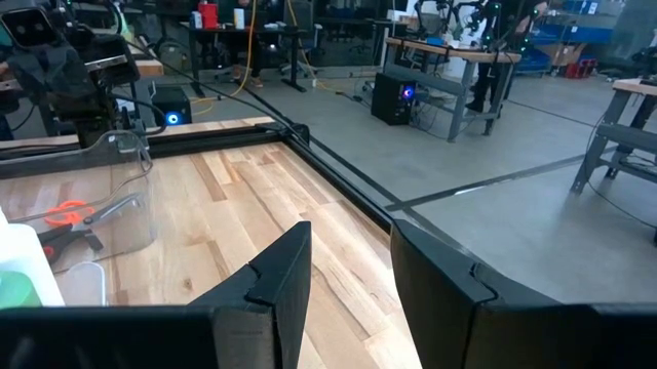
Q1. I want to know how far the surface at (275,49) is from the camera. Round it. Reply in plain English.
A1. From the lens, the surface at (275,49) is about 4.8 metres away.

Q2. I want to know how far the surface at (573,64) is from the camera. Round it. Reply in plain English.
A2. From the lens, the surface at (573,64) is about 5.3 metres away.

Q3. I want to know how far the surface at (482,141) is from the camera. Round it. Reply in plain English.
A3. From the lens, the surface at (482,141) is about 3.4 metres away.

Q4. I want to know how far the surface at (522,210) is from the camera. Round it. Reply in plain English.
A4. From the lens, the surface at (522,210) is about 2.3 metres away.

Q5. I want to know how far the surface at (178,139) is from the camera. Round it. Reply in plain English.
A5. From the lens, the surface at (178,139) is about 0.7 metres away.

Q6. I want to know how far the surface at (633,211) is from the camera. Round it. Reply in plain English.
A6. From the lens, the surface at (633,211) is about 2.4 metres away.

Q7. If I drew a straight line from the surface at (178,139) to the surface at (482,141), how long would it be? Round it. Reply in plain English.
A7. The direct distance between the surface at (178,139) and the surface at (482,141) works out to 3.3 metres.

Q8. The surface at (522,282) — depth? Round it. Reply in plain English.
A8. The surface at (522,282) appears at a camera distance of 1.7 metres.

